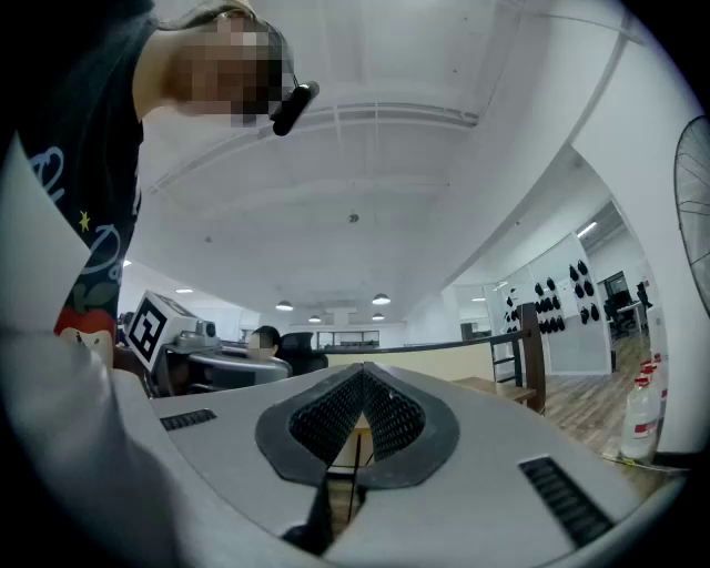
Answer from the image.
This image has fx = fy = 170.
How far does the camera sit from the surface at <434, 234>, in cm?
339.9 cm

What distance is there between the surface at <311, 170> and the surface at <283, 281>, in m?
3.650 m

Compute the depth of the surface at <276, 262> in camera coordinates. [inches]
172.1 in

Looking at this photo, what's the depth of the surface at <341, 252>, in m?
4.201 m

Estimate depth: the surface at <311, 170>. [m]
2.335 m

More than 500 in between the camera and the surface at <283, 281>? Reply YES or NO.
NO

